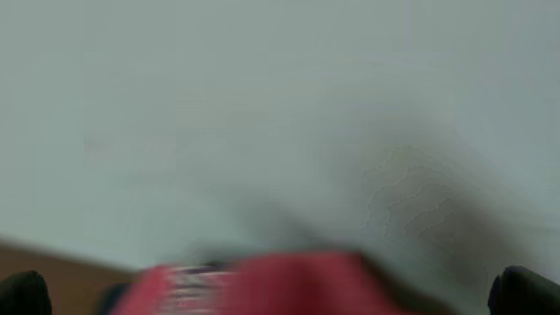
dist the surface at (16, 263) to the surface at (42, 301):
47.3 cm
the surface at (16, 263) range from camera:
49.8 cm
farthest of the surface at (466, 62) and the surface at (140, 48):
The surface at (140, 48)
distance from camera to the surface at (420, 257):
33.3 cm
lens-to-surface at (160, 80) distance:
29.8 cm
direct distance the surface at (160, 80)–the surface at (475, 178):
20.1 cm
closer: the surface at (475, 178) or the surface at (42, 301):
The surface at (42, 301)
